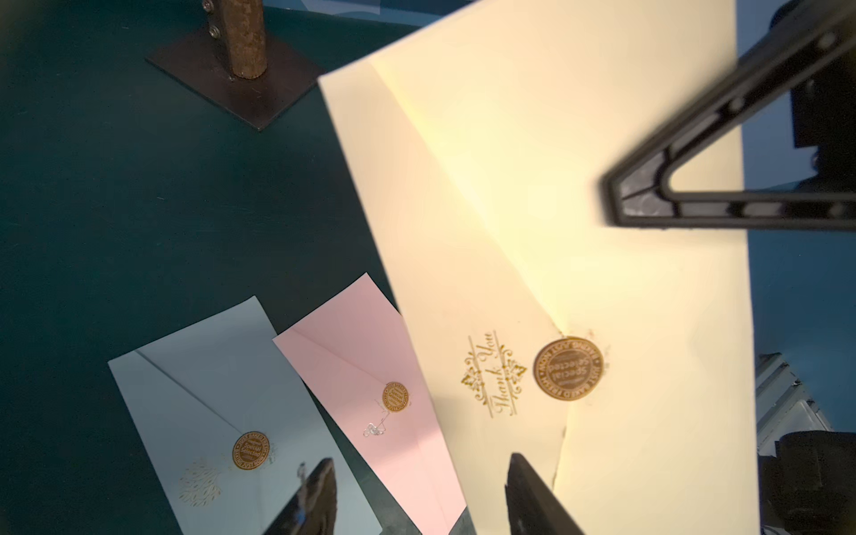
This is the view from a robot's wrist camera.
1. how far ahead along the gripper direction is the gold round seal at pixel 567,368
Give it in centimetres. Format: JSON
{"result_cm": 3.0}
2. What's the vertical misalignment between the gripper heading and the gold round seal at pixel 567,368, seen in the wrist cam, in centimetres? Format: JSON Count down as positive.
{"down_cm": -0.9}
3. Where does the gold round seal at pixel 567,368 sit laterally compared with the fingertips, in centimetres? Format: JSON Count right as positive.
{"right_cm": 5.7}
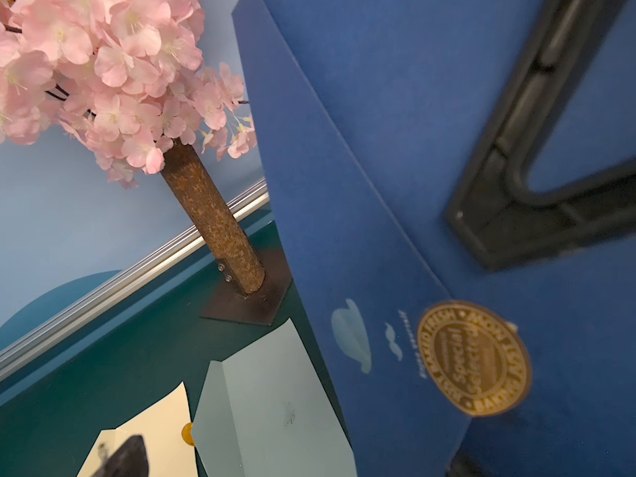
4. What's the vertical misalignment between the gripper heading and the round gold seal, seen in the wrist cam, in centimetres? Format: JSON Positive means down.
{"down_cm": -3.7}
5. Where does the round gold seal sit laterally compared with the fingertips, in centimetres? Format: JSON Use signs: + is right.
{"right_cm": 3.7}
